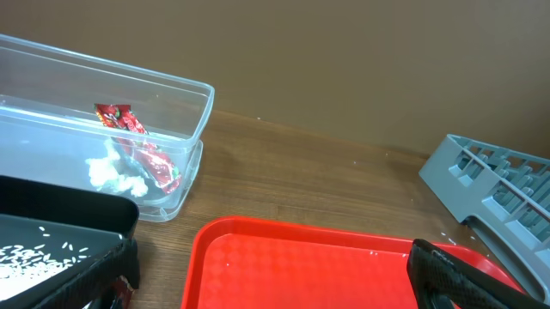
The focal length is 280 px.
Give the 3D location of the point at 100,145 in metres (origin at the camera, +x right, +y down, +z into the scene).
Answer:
(-0.167, -0.010, 0.264)

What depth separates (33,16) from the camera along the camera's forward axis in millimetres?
489

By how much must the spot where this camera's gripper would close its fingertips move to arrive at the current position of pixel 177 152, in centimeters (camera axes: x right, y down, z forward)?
(-9.4, -3.7, 17.6)

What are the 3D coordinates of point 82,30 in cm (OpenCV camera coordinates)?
(-35.2, -22.9, 50.5)

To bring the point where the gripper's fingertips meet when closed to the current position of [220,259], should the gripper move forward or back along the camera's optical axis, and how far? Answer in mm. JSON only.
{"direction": "forward", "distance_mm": 188}

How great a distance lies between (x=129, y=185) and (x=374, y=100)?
509mm

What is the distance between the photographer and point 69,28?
503 mm

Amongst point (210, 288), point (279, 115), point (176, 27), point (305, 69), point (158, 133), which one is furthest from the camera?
point (279, 115)

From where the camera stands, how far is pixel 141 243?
0.278 meters

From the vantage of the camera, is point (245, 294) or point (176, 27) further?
point (176, 27)

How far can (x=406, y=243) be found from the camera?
14.44 inches

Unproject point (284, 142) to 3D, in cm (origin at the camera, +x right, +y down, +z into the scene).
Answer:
(1.7, -2.7, 55.3)

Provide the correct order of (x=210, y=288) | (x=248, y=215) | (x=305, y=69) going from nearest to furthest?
(x=210, y=288)
(x=248, y=215)
(x=305, y=69)

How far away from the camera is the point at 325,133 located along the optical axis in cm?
64.5

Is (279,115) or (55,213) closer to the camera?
(55,213)

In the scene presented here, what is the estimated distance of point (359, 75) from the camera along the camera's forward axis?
57.9 cm

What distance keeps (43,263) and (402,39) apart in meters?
0.633

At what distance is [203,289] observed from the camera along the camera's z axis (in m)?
0.252

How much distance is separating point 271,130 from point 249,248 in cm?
32.0

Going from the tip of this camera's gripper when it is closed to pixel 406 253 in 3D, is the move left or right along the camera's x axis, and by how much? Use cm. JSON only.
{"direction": "right", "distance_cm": 17.4}

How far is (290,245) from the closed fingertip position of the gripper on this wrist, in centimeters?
24.1

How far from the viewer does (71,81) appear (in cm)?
40.0

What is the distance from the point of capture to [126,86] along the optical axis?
403mm

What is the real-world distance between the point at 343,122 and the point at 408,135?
167 mm

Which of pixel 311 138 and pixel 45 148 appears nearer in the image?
pixel 45 148

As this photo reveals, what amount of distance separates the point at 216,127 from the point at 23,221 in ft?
1.048

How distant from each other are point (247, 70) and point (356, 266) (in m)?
0.411
